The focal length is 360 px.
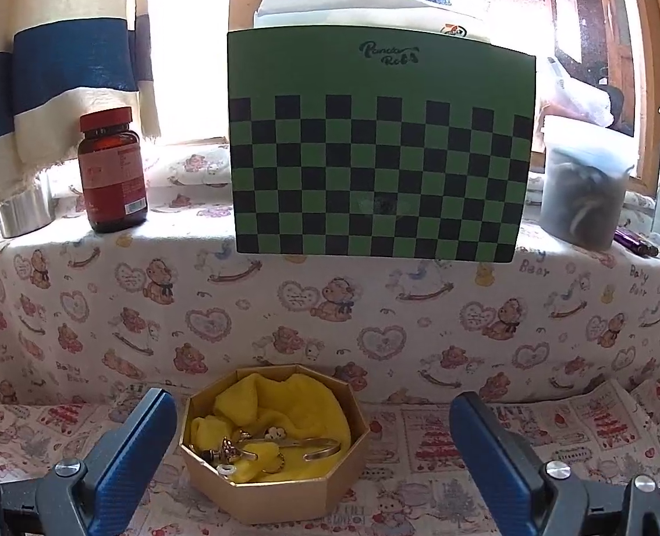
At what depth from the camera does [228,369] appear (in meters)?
0.28

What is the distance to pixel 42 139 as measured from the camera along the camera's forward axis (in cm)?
19.3

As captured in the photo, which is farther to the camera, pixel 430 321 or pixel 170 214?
pixel 170 214

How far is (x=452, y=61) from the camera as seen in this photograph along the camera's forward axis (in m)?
0.16

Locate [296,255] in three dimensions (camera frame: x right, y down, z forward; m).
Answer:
(-0.020, -0.008, 0.213)

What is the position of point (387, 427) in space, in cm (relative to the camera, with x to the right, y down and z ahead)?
(4.7, 12.6, 26.3)

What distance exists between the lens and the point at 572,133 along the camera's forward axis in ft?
0.77

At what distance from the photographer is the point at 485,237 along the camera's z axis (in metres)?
0.20

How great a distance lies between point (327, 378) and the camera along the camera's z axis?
260 millimetres

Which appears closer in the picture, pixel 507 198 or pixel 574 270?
pixel 507 198

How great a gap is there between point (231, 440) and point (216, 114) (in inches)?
13.21

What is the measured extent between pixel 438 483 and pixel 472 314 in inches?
4.93

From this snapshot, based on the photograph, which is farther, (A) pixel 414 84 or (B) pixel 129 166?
(B) pixel 129 166

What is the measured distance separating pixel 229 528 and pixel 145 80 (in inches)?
13.84

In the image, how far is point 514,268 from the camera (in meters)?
0.24

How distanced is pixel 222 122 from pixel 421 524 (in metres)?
0.42

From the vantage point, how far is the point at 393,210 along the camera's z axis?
199 millimetres
